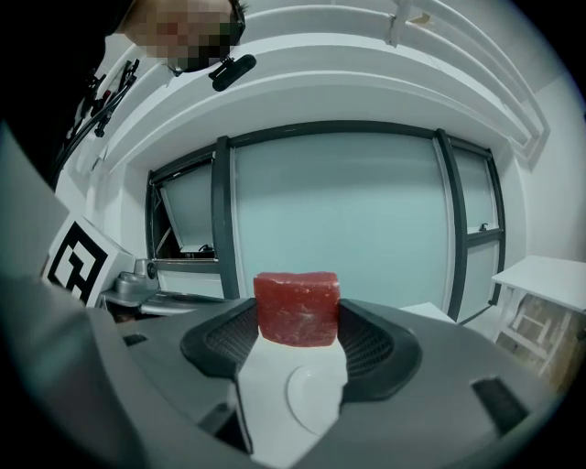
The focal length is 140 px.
The 3D distance between the surface at (335, 311) and the surface at (280, 232) comes to 785 millimeters.
The surface at (280, 232) has a depth from the camera of 861 millimeters.
The surface at (276, 124) appears at a camera distance of 752 millimeters.
Of the surface at (240, 118) and the surface at (208, 168), the one farther from the camera is the surface at (208, 168).
From where the picture was taken, the surface at (335, 311) is about 88 millimeters away.
The camera sees the surface at (341, 127) at a depth of 756 millimeters.
The range from the camera to the surface at (340, 143) is 799 millimeters.
